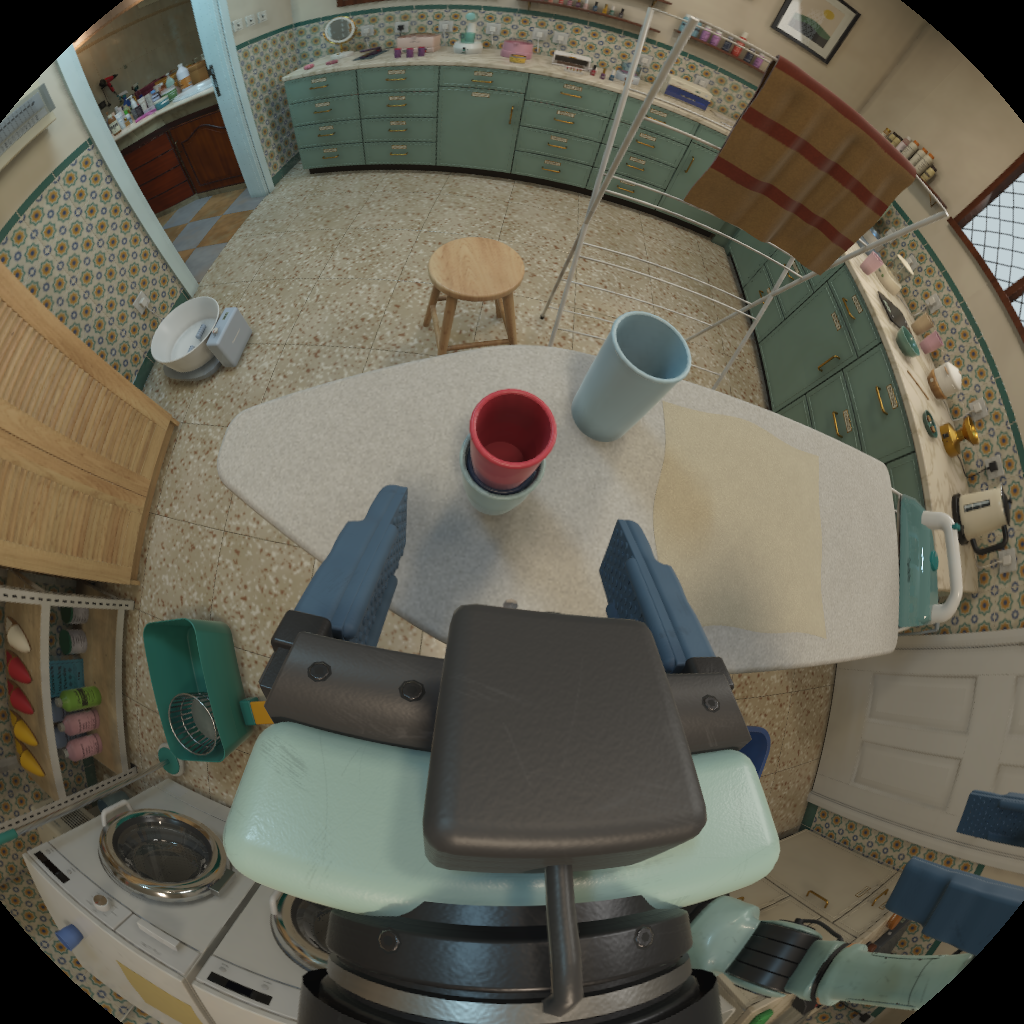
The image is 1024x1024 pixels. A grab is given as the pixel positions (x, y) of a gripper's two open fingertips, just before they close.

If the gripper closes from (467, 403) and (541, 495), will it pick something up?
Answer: Yes

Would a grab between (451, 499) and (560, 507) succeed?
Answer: No

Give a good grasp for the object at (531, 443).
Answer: [[454, 431], [559, 464]]

